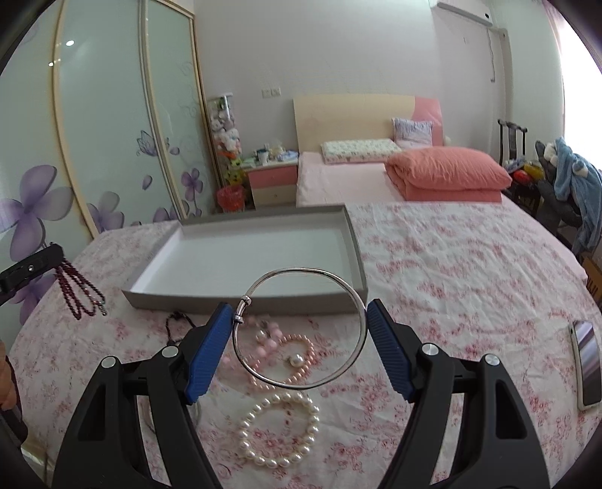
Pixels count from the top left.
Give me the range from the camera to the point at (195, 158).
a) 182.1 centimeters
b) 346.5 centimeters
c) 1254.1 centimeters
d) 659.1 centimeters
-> a
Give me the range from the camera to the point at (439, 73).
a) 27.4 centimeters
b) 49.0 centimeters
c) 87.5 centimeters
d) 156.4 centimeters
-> d
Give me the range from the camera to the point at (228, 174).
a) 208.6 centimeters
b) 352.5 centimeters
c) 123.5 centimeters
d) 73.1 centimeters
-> a
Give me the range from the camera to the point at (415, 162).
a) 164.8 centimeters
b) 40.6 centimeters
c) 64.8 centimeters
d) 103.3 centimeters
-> d
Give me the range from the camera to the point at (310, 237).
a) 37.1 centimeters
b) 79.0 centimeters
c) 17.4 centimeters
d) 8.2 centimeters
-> a
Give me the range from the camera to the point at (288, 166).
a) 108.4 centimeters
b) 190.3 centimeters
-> b
